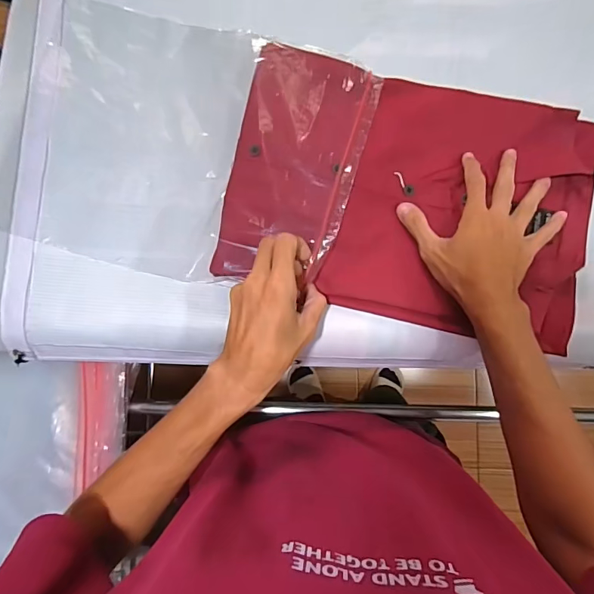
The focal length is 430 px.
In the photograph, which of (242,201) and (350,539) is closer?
(350,539)

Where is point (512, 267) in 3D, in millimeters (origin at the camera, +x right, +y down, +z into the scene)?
(212, -29, 423)

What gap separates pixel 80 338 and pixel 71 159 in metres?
0.205

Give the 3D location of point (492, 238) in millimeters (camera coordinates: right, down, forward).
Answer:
(194, -58, 428)

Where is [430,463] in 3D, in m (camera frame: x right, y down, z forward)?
(0.129, 0.161, 0.407)

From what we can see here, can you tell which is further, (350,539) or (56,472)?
(56,472)

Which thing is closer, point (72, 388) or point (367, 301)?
point (367, 301)

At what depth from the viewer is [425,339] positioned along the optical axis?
45.6 cm

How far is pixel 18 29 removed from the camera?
0.510 m

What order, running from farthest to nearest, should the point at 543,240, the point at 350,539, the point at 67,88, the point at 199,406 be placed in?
1. the point at 67,88
2. the point at 543,240
3. the point at 199,406
4. the point at 350,539

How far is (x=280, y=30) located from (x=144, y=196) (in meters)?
0.257

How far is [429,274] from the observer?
1.488ft

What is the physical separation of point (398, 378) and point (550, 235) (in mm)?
1010

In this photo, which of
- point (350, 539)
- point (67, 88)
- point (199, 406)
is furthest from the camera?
point (67, 88)

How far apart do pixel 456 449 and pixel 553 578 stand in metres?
0.489

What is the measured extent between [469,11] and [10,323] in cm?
61.8

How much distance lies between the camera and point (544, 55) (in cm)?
48.5

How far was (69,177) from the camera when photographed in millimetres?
491

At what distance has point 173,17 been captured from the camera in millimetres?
517

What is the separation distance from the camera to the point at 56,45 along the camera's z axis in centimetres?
50.5

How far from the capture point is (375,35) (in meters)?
0.515

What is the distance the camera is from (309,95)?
46.4 centimetres

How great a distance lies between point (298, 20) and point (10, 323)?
481 mm
